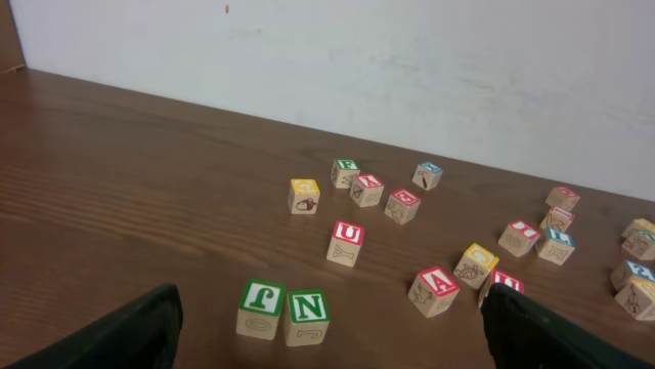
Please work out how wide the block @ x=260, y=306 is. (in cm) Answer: The block @ x=260, y=306: about 3.0 cm.
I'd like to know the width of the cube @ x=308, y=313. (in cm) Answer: 3.3 cm, roughly.
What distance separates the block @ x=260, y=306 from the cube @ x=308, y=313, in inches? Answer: It comes to 1.4 in.
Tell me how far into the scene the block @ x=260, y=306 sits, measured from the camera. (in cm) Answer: It's about 24.3 cm away.
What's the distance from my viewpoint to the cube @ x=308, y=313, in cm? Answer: Around 24.7 cm.
